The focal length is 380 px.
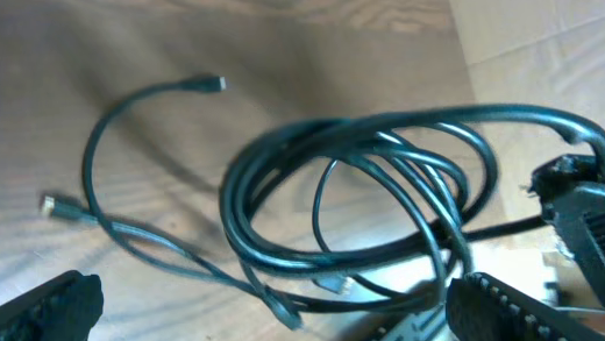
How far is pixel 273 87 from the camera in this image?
421 mm

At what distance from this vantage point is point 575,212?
143 mm

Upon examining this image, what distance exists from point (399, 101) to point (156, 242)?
1.435 ft

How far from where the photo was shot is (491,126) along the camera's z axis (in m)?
0.83

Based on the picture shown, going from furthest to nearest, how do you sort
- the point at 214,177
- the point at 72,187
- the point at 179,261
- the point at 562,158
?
the point at 214,177 → the point at 179,261 → the point at 72,187 → the point at 562,158

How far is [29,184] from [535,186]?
0.966 feet

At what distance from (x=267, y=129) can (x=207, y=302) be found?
18.2 cm

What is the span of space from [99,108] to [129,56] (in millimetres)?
56

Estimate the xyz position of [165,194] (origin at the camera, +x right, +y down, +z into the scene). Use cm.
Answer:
(-11.6, 2.1, 31.4)

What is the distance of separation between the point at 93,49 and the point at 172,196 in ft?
0.44

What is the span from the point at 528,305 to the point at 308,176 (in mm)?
361

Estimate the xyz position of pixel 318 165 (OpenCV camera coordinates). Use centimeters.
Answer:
(1.8, -0.6, 45.2)

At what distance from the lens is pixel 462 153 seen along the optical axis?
731 millimetres

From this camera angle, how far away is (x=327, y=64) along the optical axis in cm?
49.4

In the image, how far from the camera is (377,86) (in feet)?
1.86

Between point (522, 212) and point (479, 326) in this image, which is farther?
point (522, 212)

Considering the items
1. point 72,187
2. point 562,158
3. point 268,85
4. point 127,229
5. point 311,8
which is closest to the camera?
point 562,158

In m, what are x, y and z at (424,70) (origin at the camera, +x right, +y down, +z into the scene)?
(0.215, -0.178, 0.681)

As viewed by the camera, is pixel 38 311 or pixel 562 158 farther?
pixel 562 158

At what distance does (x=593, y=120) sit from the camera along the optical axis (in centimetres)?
71.1

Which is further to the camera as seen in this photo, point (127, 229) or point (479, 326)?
point (127, 229)

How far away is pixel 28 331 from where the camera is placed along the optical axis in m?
0.07

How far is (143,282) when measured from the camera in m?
0.29
